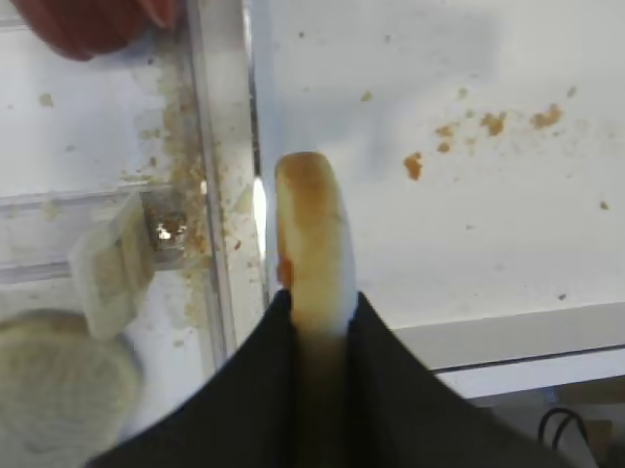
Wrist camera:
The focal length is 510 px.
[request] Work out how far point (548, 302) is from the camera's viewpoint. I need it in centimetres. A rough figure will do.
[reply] 26 centimetres, roughly.
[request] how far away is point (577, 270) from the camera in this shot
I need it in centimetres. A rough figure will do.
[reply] About 25 centimetres from the camera.
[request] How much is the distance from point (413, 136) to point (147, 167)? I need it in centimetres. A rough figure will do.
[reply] They're about 11 centimetres apart.
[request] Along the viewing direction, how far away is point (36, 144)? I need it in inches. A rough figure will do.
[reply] It's 8 inches away.
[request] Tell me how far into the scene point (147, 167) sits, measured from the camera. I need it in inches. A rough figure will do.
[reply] Roughly 8 inches from the viewpoint.
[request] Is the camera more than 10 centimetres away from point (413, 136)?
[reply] Yes.
